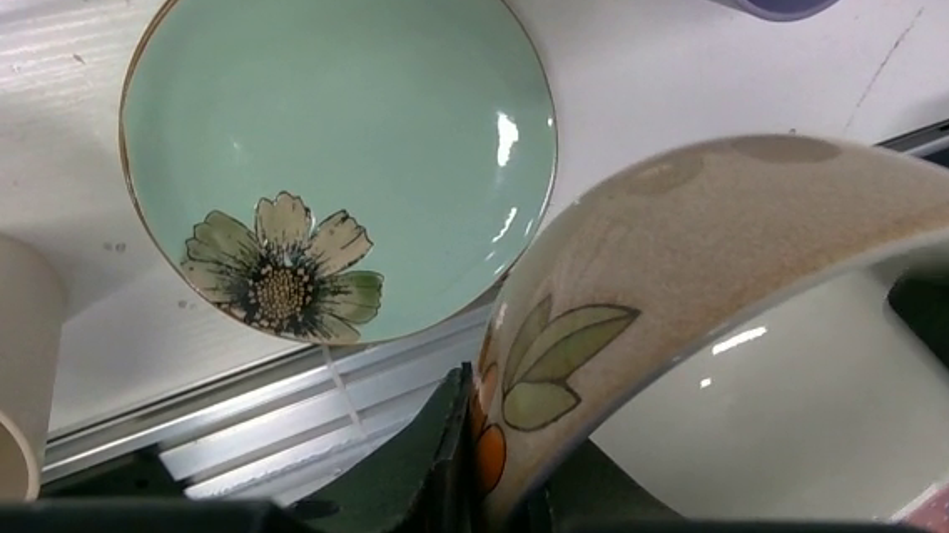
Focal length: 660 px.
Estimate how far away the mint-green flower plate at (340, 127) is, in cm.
30.3
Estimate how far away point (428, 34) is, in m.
0.301
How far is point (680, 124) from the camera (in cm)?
39.3
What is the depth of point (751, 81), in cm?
39.8
